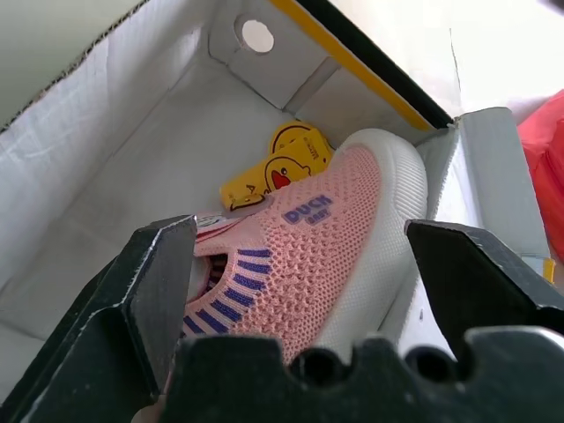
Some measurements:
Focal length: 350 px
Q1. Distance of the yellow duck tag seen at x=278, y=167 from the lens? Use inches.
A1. 7.1 in.

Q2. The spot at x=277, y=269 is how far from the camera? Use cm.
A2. 11.5 cm.

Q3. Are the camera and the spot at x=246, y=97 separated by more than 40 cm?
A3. Nope.

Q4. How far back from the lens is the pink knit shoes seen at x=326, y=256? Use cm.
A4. 11.8 cm.

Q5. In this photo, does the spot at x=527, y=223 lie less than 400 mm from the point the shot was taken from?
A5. Yep.

